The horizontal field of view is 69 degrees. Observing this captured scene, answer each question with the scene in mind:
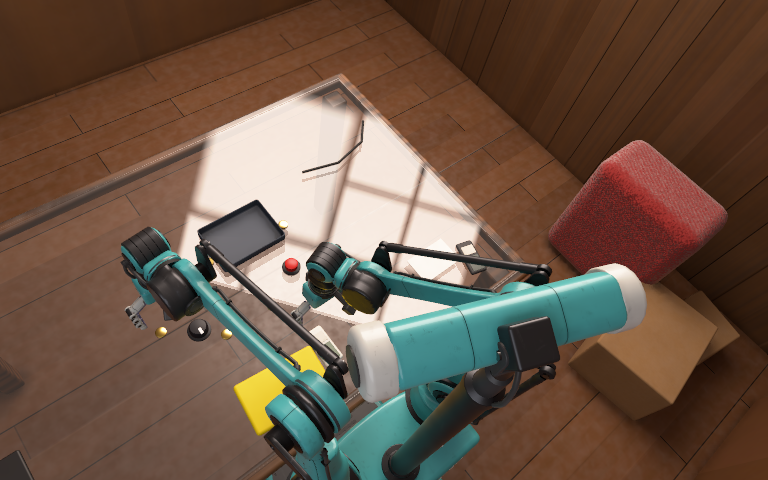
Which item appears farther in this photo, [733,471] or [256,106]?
[256,106]

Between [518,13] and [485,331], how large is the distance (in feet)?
8.294

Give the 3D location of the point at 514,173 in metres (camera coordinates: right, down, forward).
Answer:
(0.689, -0.351, 2.932)

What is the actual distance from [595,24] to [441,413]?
2189 millimetres

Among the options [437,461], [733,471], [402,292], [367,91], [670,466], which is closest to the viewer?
[402,292]

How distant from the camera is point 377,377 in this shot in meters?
0.575

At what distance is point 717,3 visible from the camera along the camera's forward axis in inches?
80.31

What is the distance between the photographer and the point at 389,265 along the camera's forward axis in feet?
3.689

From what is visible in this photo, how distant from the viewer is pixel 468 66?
3.208m

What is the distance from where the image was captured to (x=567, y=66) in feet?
8.798

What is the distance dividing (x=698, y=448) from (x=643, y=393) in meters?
0.422

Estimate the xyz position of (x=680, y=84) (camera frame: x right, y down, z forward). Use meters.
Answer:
(1.225, -0.642, 2.295)

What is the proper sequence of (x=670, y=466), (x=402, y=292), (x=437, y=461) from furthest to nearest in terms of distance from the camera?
(x=670, y=466) > (x=437, y=461) > (x=402, y=292)

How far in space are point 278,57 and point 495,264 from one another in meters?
2.516

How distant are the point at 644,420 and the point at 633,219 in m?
0.855

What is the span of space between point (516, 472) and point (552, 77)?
6.091 feet

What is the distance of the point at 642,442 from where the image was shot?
2.289m

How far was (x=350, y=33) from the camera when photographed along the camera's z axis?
10.814 feet

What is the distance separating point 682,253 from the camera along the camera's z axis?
84.03 inches

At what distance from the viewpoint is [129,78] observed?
285.8cm

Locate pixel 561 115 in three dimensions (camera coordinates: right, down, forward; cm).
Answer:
(91.2, -64.0, 285.6)

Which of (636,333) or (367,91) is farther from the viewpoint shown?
(367,91)

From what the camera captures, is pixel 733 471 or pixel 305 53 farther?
pixel 305 53
